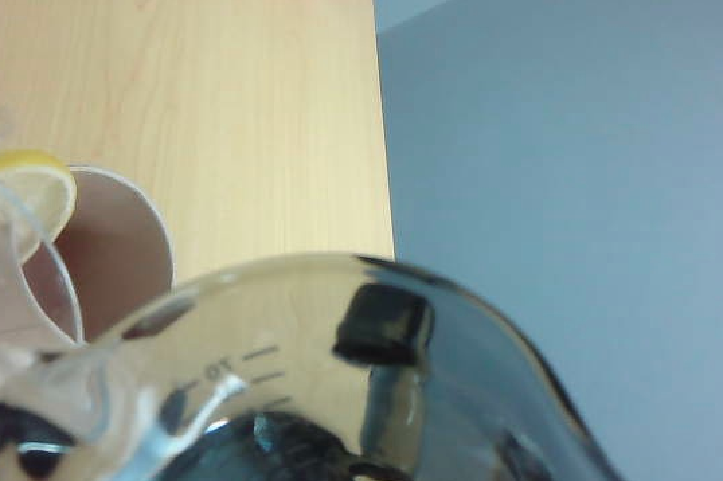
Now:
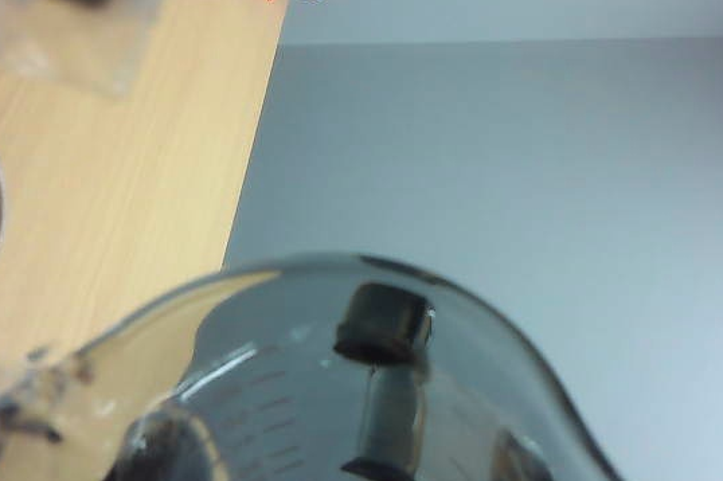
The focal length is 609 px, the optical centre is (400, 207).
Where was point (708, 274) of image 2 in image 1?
out of view
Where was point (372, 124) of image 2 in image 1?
[498, 68]
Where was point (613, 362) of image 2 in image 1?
out of view
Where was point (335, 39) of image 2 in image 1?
[434, 1]
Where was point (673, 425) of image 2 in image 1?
out of view
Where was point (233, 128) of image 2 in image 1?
[359, 115]
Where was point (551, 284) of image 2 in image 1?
out of view
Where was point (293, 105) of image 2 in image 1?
[417, 80]
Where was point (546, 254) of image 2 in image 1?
out of view
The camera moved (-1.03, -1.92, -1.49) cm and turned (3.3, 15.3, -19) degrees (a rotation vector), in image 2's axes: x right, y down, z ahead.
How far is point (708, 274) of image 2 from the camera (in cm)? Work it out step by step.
Same point in image 1: out of view, so can't triangulate
Estimated depth ≈ 171.7 cm
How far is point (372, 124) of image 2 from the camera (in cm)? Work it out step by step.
Same point in image 1: (498, 68)
Lens distortion: small
With the camera's turn undone = (498, 68) rotated by (-3.3, -15.3, 19) degrees = (370, 118)
Shift in y = 118 − 124 = -6 px, too small to triangulate
Estimated depth ≈ 228.7 cm
